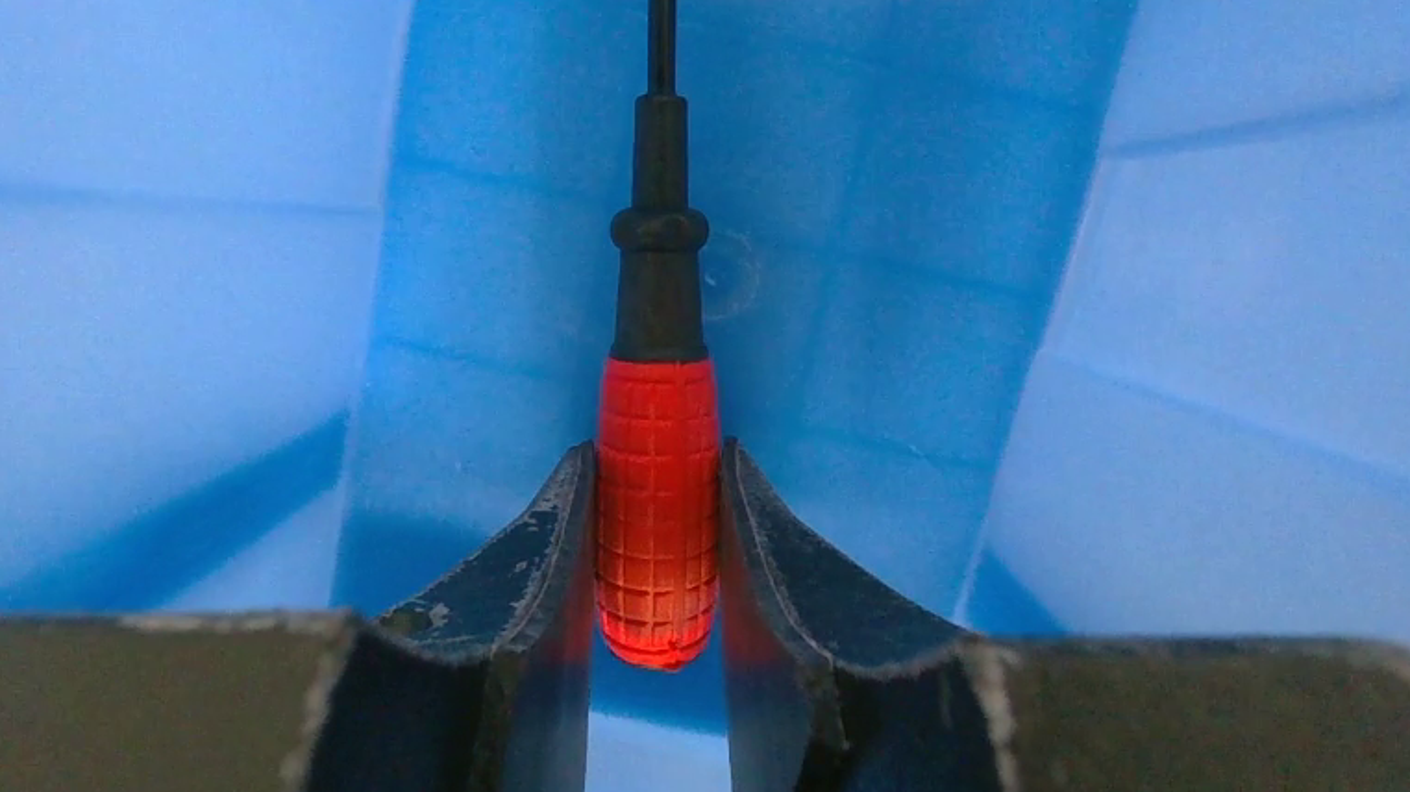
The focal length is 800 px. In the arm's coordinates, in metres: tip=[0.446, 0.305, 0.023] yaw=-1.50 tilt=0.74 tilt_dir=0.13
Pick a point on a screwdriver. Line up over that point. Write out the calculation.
Screwdriver: pixel (659, 435)
Spot straight below the gripper: (660, 470)
Offset right in the image ≈ 0.001 m
Offset up in the image ≈ 0.011 m
Image right, in the arm's axes = (cos(yaw), sin(yaw)) = (cos(-1.50), sin(-1.50)) = (0.071, -0.997)
Image up, in the arm's axes = (-sin(yaw), cos(yaw)) = (0.997, 0.071)
Move = offset right * image right + offset up * image up = 0.001 * (0.071, -0.997) + 0.011 * (0.997, 0.071) = (0.011, 0.000) m
Target = tip + move = (0.446, 0.305) + (0.011, 0.000) = (0.457, 0.305) m
Length of the move = sqrt(0.011^2 + 0.000^2) = 0.011 m
Already lined up (within 0.02 m)? 0.011 < 0.02, so yes
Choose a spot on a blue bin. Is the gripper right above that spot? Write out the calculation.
Blue bin: pixel (1068, 152)
Spot straight below the gripper: (660, 470)
Offset right in the image ≈ 0.074 m
Offset up in the image ≈ 0.059 m
Image right, in the arm's axes = (cos(yaw), sin(yaw)) = (cos(-1.50), sin(-1.50)) = (0.071, -0.997)
Image up, in the arm's axes = (-sin(yaw), cos(yaw)) = (0.997, 0.071)
Move = offset right * image right + offset up * image up = 0.074 * (0.071, -0.997) + 0.059 * (0.997, 0.071) = (0.064, -0.070) m
Target = tip + move = (0.446, 0.305) + (0.064, -0.070) = (0.510, 0.235) m
Length of the move = sqrt(0.064^2 + (-0.070)^2) = 0.095 m
Lined up (within 0.02 m)? 0.095 >= 0.02, so no
